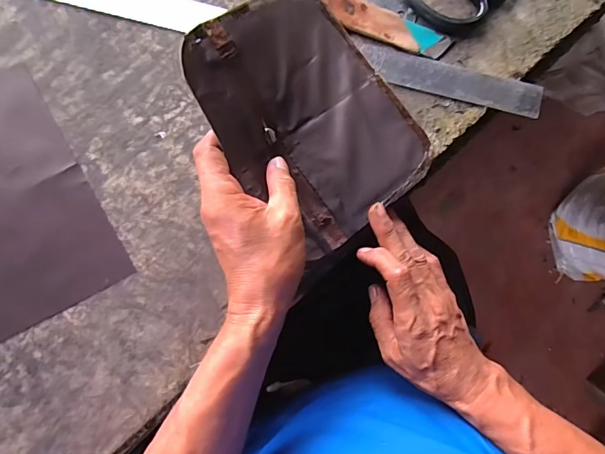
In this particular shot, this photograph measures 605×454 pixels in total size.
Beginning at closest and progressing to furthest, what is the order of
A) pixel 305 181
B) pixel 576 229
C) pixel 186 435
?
pixel 186 435
pixel 305 181
pixel 576 229

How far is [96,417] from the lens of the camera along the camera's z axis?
13.49 inches

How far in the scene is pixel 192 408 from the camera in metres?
0.27

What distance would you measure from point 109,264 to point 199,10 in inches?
8.81

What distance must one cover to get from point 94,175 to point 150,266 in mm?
87

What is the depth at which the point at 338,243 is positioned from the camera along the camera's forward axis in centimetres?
34.3

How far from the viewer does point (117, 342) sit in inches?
13.58

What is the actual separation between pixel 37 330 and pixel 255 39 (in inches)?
11.19

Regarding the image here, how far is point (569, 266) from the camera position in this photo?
1.15 meters

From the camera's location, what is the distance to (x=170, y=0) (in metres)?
0.36

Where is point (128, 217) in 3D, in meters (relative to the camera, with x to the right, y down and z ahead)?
(-0.140, -0.008, 0.350)

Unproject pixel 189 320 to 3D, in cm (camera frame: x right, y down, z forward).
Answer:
(-9.1, 7.5, 34.5)

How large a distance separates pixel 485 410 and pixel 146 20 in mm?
425

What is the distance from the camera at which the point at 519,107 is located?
349 millimetres

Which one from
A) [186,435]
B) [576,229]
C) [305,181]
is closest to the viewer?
[186,435]

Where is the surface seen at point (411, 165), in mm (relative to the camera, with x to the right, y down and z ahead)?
(92, -52, 345)

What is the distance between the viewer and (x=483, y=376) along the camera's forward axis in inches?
13.18

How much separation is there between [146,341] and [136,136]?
16.7 cm

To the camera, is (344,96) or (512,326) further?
(512,326)

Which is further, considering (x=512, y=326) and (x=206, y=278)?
(x=512, y=326)

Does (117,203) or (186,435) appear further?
(117,203)

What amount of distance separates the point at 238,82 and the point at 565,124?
121.2 centimetres

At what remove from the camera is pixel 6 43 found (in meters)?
0.36
